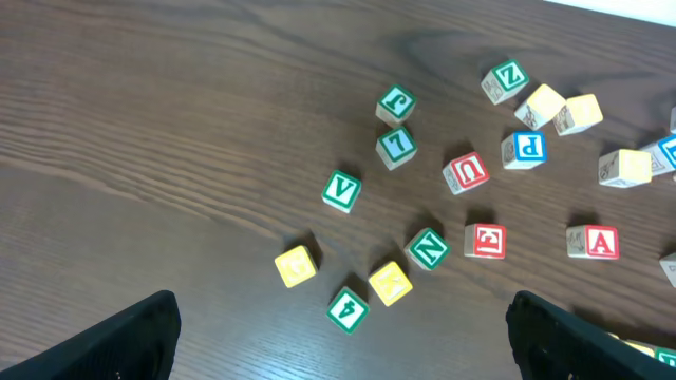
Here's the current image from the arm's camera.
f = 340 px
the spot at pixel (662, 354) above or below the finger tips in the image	Below.
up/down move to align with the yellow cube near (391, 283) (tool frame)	Down by 14.4 cm.
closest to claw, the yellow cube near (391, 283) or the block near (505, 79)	The yellow cube.
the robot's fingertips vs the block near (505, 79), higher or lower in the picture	Lower.
